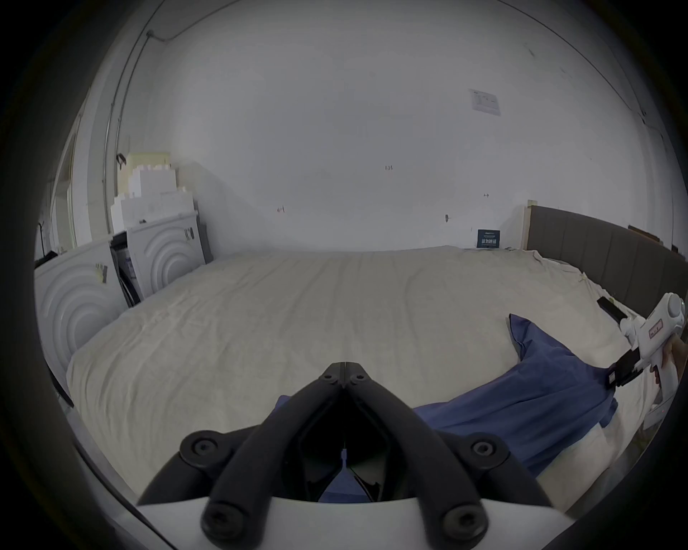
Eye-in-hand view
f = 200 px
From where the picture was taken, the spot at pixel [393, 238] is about 113.8cm away.
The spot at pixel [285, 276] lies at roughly 78.1cm from the camera.
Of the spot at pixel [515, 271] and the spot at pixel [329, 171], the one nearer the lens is the spot at pixel [515, 271].
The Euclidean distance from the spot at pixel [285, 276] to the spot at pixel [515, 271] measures 96.7cm.
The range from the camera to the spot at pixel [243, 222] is 119.9cm.
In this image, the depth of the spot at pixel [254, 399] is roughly 27.0cm.
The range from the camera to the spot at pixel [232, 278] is 77.4cm.
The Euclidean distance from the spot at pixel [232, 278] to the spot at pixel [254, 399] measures 63.0cm.
